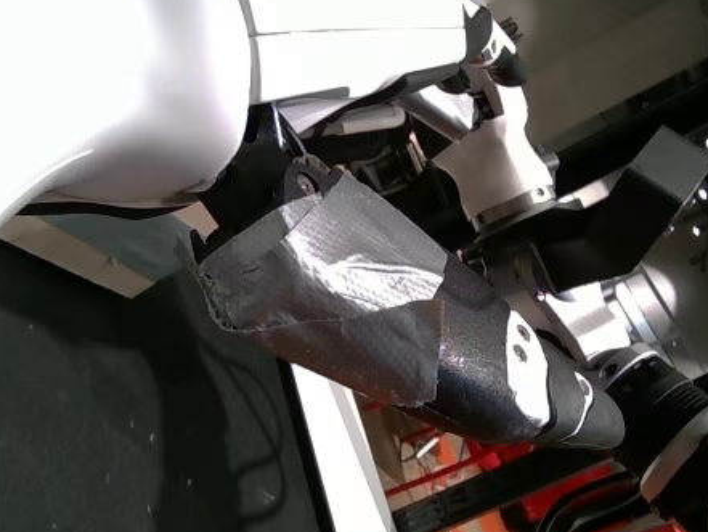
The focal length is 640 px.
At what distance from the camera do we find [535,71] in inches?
228.69

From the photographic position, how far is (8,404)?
0.288m

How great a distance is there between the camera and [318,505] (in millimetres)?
506

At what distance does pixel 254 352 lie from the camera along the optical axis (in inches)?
21.08

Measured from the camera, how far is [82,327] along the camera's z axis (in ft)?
1.168

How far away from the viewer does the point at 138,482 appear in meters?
0.341

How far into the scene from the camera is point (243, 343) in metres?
0.524

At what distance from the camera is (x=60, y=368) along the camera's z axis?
32.7 cm
